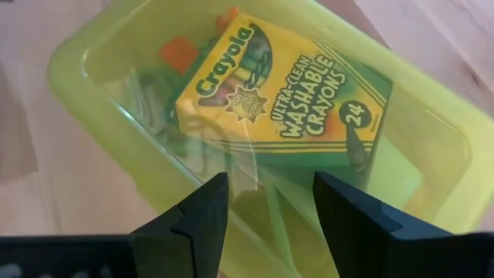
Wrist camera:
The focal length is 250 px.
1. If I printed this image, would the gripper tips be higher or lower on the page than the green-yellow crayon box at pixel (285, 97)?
Lower.
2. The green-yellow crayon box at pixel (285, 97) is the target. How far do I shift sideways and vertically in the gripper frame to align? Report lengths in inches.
0.5 in right, 0.9 in up.
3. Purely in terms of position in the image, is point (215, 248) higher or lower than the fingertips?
Lower.
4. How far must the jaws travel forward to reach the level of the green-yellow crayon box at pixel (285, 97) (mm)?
About 74 mm.
